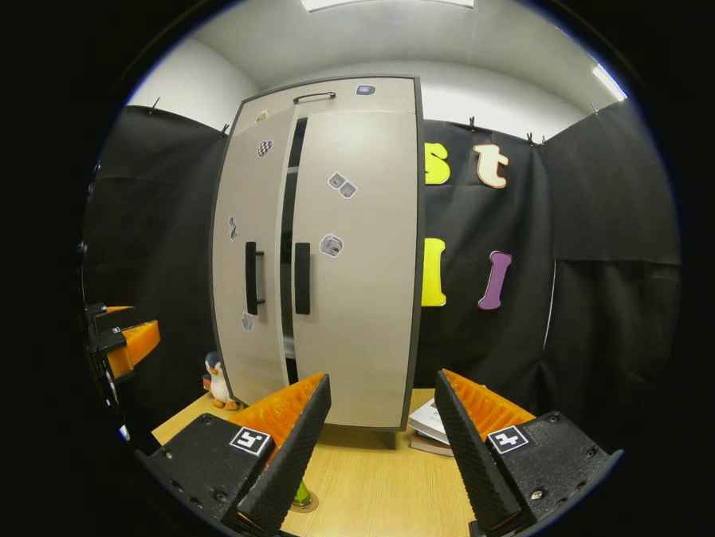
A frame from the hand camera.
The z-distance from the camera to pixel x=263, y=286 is 43 cm.
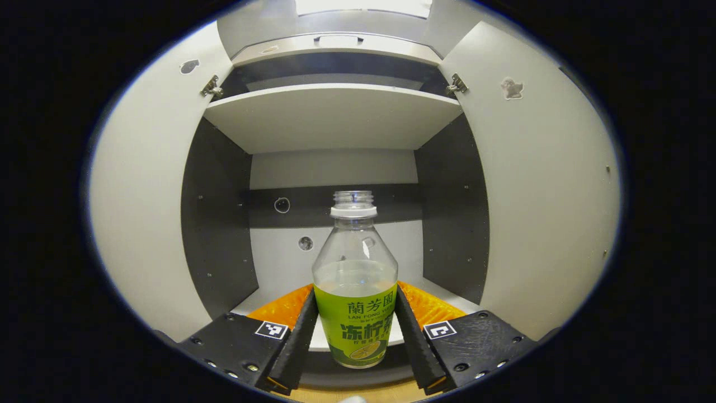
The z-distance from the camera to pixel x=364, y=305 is 9 cm.
